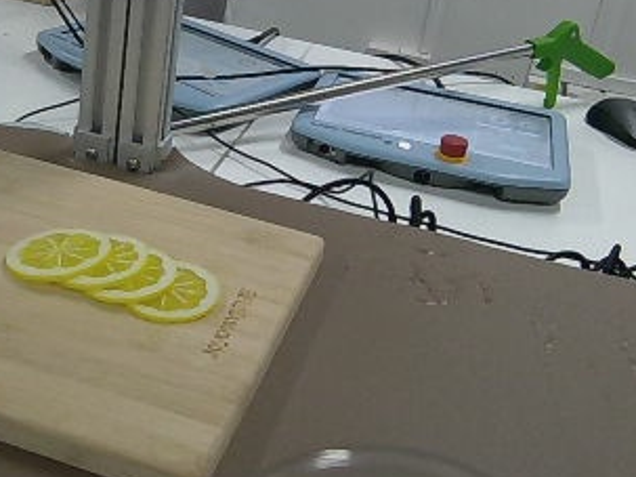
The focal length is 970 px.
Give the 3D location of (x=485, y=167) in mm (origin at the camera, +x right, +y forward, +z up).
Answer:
(174, 1015, 75)

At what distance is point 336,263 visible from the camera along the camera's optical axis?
650 mm

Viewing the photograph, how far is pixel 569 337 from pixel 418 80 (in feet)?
2.123

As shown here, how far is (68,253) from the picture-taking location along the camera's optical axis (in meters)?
0.560

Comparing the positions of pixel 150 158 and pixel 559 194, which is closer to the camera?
pixel 150 158

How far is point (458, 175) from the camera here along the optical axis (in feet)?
3.264

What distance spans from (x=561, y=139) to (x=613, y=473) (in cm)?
64.7

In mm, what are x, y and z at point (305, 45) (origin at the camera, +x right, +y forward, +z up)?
(-17, 1345, 271)

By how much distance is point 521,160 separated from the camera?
1.042 m

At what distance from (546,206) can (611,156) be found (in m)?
0.202

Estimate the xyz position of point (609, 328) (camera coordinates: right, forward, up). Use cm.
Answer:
(18.6, 63.7, -5.6)

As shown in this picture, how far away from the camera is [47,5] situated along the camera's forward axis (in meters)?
1.348

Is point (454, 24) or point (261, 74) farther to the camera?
point (454, 24)

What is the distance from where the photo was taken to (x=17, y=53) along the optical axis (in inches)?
46.11

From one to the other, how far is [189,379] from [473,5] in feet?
7.223

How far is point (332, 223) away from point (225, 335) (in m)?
0.186

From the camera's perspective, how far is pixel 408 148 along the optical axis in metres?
1.023

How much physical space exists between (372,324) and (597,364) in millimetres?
136

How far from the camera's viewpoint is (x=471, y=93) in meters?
1.216

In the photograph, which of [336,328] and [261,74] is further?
[261,74]

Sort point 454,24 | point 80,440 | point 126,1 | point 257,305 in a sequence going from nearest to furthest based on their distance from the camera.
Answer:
point 80,440, point 257,305, point 126,1, point 454,24

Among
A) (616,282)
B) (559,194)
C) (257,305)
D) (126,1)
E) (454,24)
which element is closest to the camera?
(257,305)

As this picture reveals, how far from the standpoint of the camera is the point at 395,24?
2.598 metres
